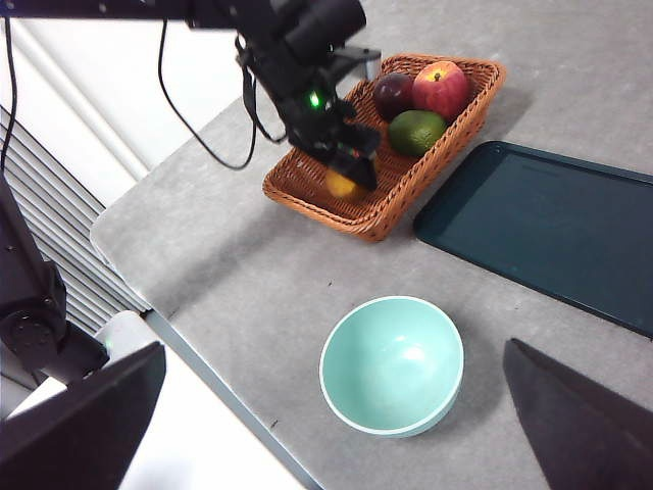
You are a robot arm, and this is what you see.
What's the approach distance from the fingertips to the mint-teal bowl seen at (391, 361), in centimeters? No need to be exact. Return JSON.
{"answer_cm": 25}
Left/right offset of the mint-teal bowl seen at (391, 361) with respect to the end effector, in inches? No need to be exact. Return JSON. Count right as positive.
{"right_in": 2}
